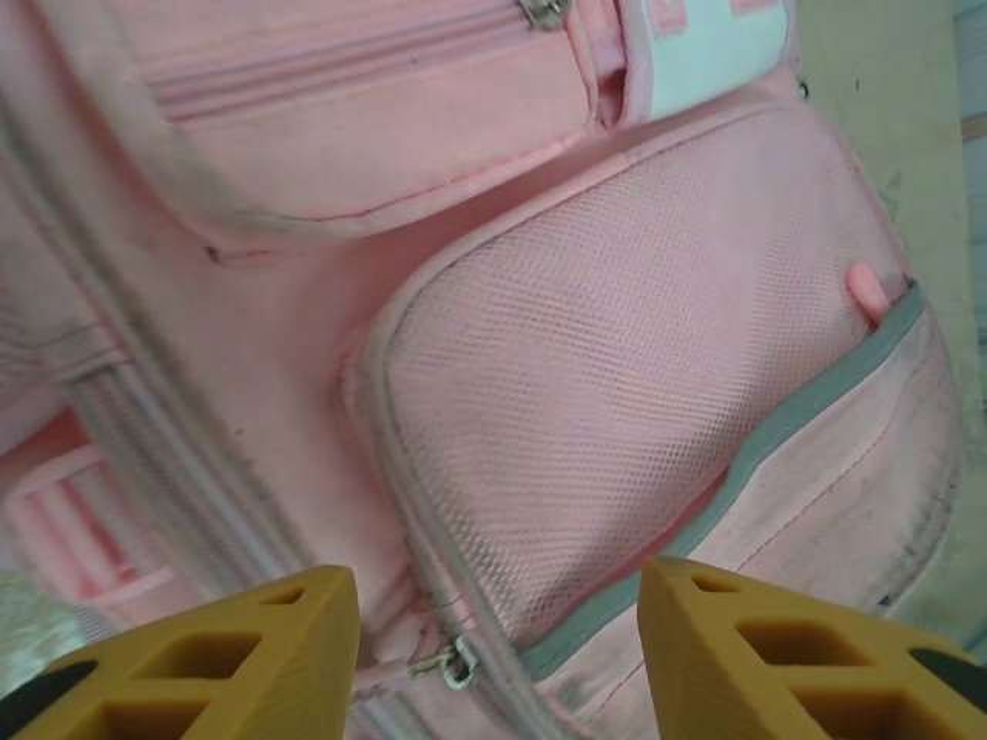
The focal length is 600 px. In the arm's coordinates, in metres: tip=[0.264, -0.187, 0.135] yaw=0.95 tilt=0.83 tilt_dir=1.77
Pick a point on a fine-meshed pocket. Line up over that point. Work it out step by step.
Fine-meshed pocket: at (617, 418)
Spot straight below the gripper: (351, 536)
Gap right in the picture ≈ 0.063 m
Gap up in the picture ≈ 0.028 m
Picture right, in the arm's axes = (cos(yaw), sin(yaw)) = (cos(0.95), sin(0.95)) = (0.582, 0.813)
Picture up, in the arm's axes = (-sin(yaw), cos(yaw)) = (-0.813, 0.582)
Move = gap right × picture right + gap up × picture up = 0.063 × (0.582, 0.813) + 0.028 × (-0.813, 0.582) = (0.014, 0.068) m
Goal = tip + move = (0.264, -0.187) + (0.014, 0.068) = (0.278, -0.119) m
Length of the move = √(0.014² + 0.068²) = 0.069 m
Already lined up (within 0.02 m)? 0.069 ≥ 0.02, so no
